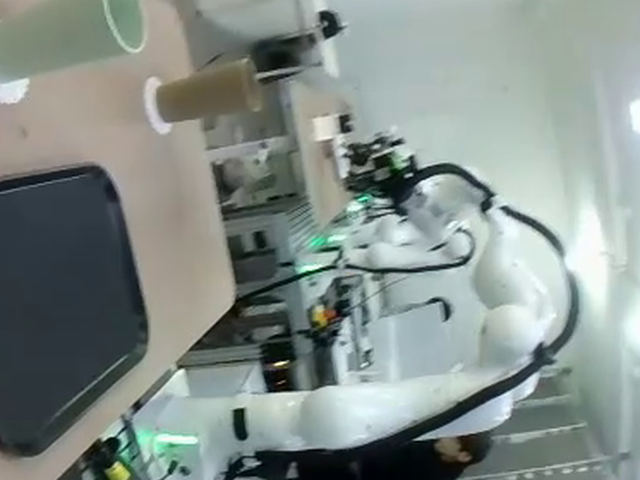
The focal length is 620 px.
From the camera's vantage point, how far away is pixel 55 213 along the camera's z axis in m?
0.644

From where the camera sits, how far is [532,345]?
3.288 ft

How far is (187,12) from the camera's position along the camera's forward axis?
3870 mm

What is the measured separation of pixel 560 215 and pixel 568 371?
161.0cm

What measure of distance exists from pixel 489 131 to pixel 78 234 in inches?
210.99

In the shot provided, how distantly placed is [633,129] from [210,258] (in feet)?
10.713

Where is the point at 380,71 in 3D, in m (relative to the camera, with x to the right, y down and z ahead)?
(0.561, -1.571, 5.618)

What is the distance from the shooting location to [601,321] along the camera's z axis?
4713 mm

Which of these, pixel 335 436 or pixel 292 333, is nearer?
pixel 335 436

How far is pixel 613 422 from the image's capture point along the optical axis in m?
4.423

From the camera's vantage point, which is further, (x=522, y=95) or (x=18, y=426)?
(x=522, y=95)

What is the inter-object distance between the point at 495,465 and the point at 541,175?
269.4 centimetres

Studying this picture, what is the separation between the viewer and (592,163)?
4.627m

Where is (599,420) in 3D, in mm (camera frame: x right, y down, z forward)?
(2426, 1519, 4827)

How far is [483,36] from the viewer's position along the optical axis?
5436 mm

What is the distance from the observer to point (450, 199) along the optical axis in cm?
121.8

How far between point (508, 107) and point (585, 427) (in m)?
2.969

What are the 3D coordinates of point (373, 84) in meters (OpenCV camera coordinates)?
(0.498, -1.446, 5.651)

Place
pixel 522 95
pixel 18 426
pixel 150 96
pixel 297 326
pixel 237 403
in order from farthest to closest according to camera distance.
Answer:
1. pixel 522 95
2. pixel 297 326
3. pixel 237 403
4. pixel 150 96
5. pixel 18 426

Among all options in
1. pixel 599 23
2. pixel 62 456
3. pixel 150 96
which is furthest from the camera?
pixel 599 23

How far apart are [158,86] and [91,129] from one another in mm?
255

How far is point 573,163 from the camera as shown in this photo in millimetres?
5098

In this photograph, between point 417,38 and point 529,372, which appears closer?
point 529,372
